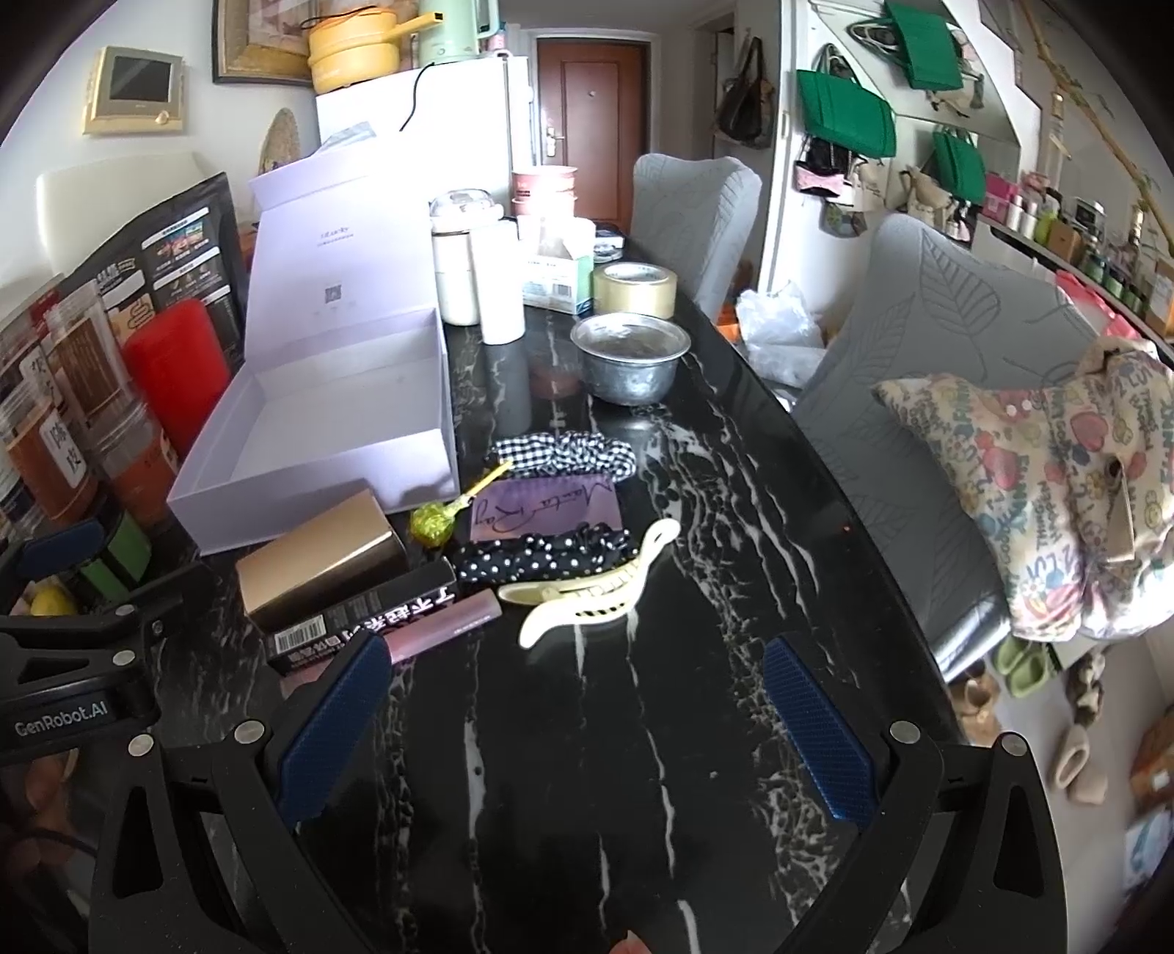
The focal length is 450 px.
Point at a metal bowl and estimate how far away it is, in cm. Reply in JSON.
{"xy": [642, 369], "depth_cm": 33.2}
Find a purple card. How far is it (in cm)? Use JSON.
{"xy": [523, 505], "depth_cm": 27.6}
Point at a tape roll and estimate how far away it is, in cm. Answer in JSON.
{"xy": [625, 286], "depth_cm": 47.5}
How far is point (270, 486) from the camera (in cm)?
24.8
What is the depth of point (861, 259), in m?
1.62
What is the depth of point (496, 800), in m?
0.17
